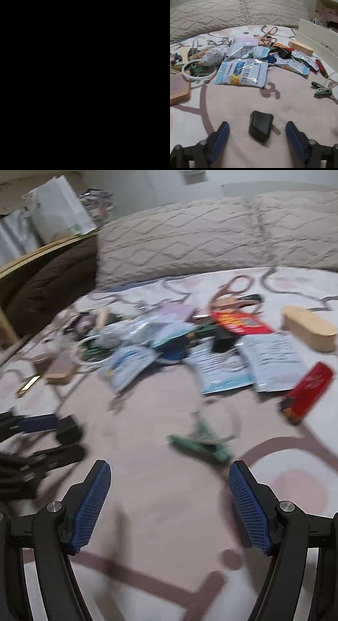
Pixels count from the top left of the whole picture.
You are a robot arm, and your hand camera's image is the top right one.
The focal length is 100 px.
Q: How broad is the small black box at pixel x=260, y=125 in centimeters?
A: 2.5 centimeters
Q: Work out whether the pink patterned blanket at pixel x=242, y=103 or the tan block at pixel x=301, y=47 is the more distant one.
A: the tan block
